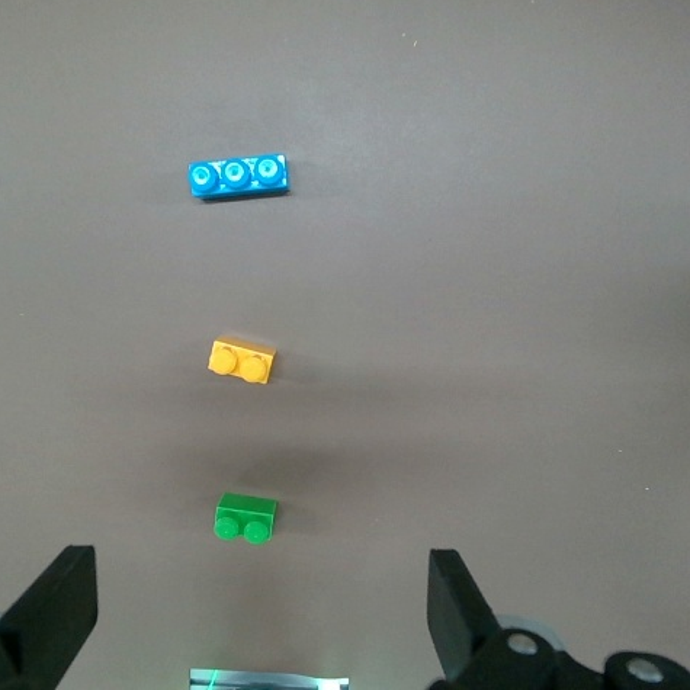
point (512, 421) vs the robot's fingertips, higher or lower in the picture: higher
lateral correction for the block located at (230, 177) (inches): left: 2.3
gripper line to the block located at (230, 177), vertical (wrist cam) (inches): up: 7.5
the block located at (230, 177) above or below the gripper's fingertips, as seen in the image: above
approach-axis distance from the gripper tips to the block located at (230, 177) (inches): 15.5
